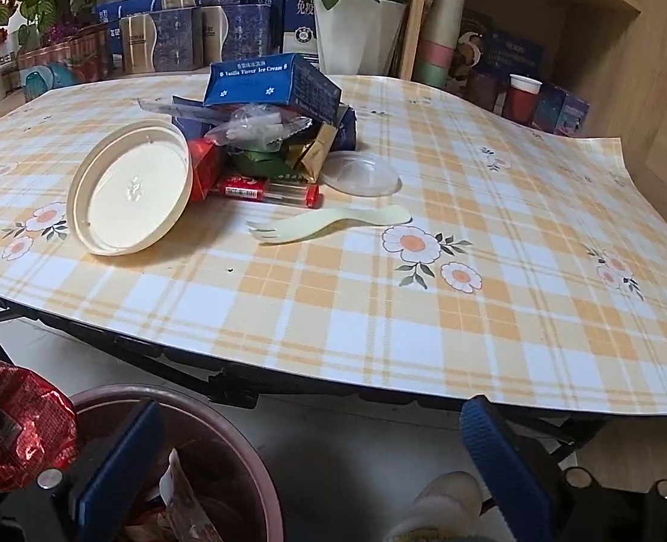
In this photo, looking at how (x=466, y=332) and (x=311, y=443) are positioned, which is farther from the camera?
(x=311, y=443)

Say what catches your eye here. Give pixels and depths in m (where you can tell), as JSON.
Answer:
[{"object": "plastic spork", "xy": [326, 223], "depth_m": 0.230}, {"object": "can", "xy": [19, 436]}, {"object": "checked table", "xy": [494, 298], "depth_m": 0.206}, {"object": "clear lid", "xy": [362, 173]}, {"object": "cream lid", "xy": [131, 192], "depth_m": 0.205}, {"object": "wooden shelf", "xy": [523, 4]}]

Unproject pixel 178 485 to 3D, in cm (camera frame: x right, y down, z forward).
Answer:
(-16.7, 23.0, 32.5)

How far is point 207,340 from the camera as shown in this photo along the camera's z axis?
160 mm

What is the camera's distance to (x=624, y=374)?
17.1 centimetres

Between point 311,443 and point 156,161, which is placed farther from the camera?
point 311,443

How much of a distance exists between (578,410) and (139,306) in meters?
0.232

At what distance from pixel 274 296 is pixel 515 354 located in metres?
0.130

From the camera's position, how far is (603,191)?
41.6 centimetres

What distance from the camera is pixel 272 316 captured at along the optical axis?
17.5 cm

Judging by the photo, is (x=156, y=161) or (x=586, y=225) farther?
(x=586, y=225)

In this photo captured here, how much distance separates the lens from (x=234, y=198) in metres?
0.251

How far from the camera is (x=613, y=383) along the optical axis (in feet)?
0.543

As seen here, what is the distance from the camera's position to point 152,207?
199 millimetres

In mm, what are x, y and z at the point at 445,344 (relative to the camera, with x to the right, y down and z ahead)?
(56, 36, 175)

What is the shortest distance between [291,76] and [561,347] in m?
0.240

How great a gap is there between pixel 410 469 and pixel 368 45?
0.762m

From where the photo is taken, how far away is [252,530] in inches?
11.38
